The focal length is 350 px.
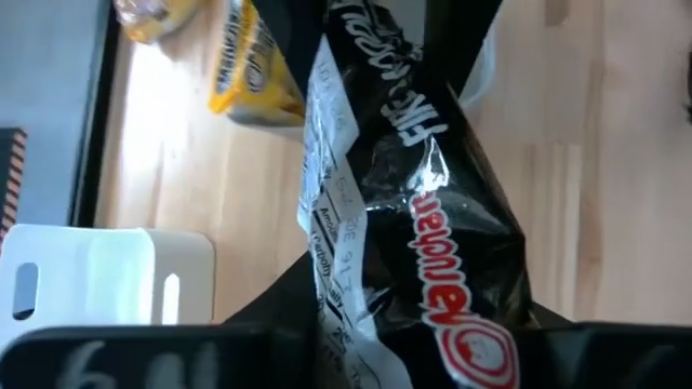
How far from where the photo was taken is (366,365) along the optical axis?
0.063 m

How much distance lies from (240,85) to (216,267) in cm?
19.6

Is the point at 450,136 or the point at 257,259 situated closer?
the point at 450,136

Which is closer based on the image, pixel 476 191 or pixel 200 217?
pixel 476 191

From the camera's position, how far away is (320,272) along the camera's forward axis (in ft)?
0.244

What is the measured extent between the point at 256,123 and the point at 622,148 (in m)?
0.261

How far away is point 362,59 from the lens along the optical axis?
0.263 feet

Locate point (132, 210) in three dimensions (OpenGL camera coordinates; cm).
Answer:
(-24.2, -1.4, -39.0)

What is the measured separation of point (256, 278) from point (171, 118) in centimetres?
20.4

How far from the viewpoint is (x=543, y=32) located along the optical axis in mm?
267

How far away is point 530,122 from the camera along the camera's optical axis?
264 millimetres

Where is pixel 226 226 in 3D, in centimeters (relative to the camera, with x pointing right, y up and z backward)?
(-12.0, -2.8, -34.6)

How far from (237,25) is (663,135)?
0.296 metres

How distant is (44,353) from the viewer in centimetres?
3.5

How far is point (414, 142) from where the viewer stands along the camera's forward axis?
0.237 feet

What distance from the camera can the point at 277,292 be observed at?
0.232 ft

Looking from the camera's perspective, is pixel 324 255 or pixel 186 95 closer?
pixel 324 255

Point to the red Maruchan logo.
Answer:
[465,324]
